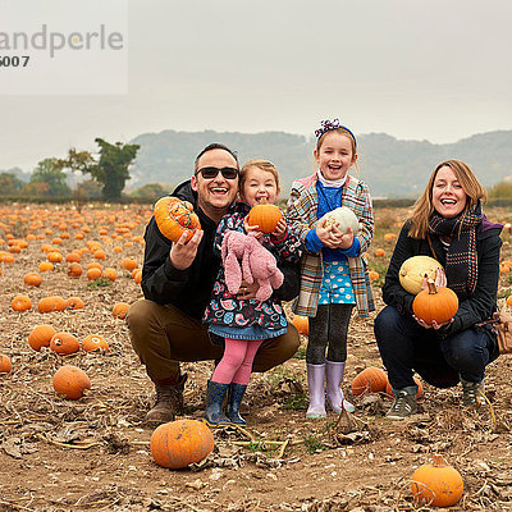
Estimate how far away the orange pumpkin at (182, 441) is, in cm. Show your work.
Edges: (149, 444), (214, 444)
True size ≈ 35.7 cm
Size in pixels = 214 - 149 = 65 px
Focal length ≈ 660 px
Depth = focal length · true size / size in pixels = 660 · 35.7 / 65 = 362.5 cm
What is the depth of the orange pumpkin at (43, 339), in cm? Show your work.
Edges: (29, 333), (55, 333)
True size ≈ 23.8 cm
Size in pixels = 55 - 29 = 26 px
Depth = focal length · true size / size in pixels = 660 · 23.8 / 26 = 604.2 cm
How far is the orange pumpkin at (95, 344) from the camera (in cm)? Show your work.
Edges: (81, 345), (108, 344)
True size ≈ 24.9 cm
Size in pixels = √((108 - 81)² + (345 - 344)²) = 27 px
Depth = focal length · true size / size in pixels = 660 · 24.9 / 27 = 608.7 cm
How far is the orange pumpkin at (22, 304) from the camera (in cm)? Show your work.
Edges: (11, 303), (32, 303)
True size ≈ 24.3 cm
Size in pixels = 32 - 11 = 21 px
Depth = focal length · true size / size in pixels = 660 · 24.3 / 21 = 763.7 cm
